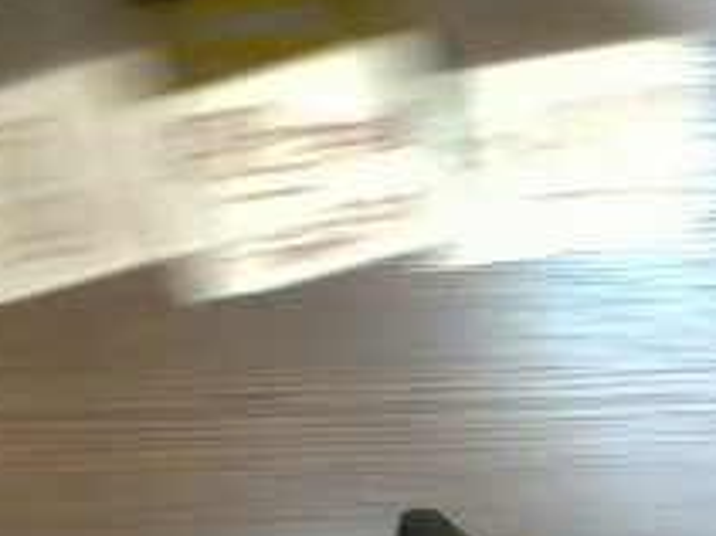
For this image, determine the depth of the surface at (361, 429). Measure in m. 0.20 m from the camera.
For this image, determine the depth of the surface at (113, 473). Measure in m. It's about 0.19 m away.
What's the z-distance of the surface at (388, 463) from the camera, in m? Estimated at 0.21 m.
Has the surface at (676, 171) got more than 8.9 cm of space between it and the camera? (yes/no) yes
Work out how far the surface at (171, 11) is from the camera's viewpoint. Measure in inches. Its depth is about 6 in.
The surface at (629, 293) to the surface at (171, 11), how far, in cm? It comes to 9 cm.
